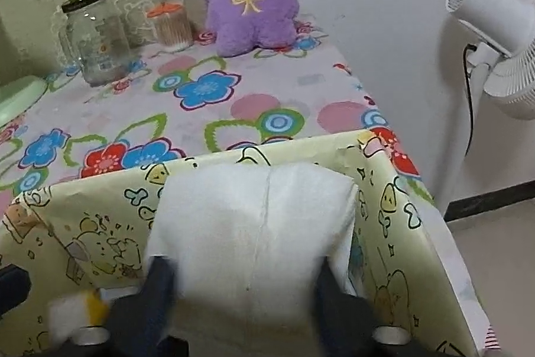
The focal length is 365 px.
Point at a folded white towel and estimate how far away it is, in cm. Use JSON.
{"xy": [254, 236], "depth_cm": 12.0}
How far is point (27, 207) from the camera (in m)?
0.174
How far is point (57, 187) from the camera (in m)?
0.174
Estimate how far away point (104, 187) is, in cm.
17.2
